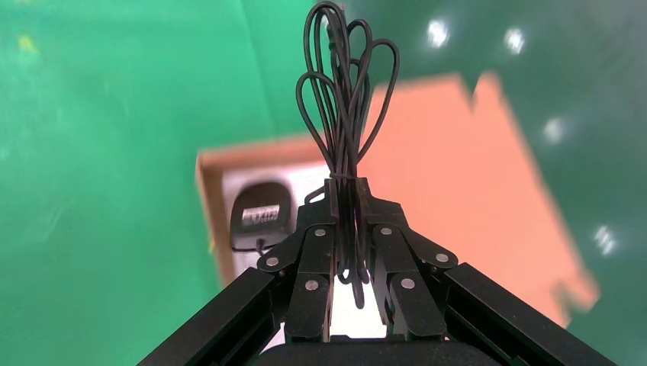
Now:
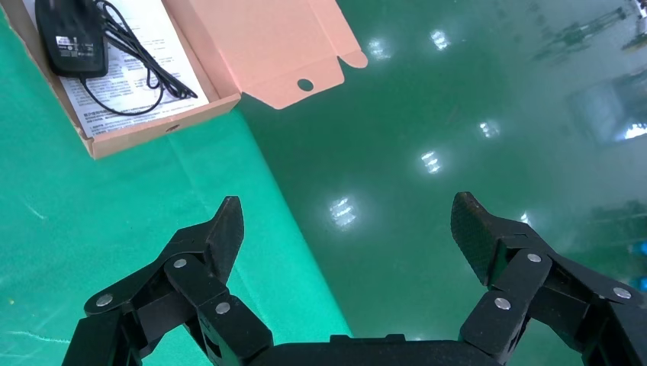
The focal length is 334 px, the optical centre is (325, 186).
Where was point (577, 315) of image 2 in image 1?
on the gripper
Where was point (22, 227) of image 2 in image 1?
out of view
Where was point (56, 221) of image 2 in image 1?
out of view
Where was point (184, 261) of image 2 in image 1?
on the gripper
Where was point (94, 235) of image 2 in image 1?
out of view
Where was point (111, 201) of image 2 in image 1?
out of view
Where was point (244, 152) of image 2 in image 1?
out of view
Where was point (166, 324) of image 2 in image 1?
on the gripper
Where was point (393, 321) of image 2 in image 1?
out of view
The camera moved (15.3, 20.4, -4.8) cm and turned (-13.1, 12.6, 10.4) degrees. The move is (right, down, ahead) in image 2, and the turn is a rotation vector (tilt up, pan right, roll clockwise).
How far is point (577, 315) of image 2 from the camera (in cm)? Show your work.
Match in image 1: it moves with the camera, so can't triangulate
Estimated depth ≈ 9.3 cm
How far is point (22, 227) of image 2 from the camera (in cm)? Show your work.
Match in image 1: out of view, so can't triangulate
Estimated depth ≈ 32.0 cm
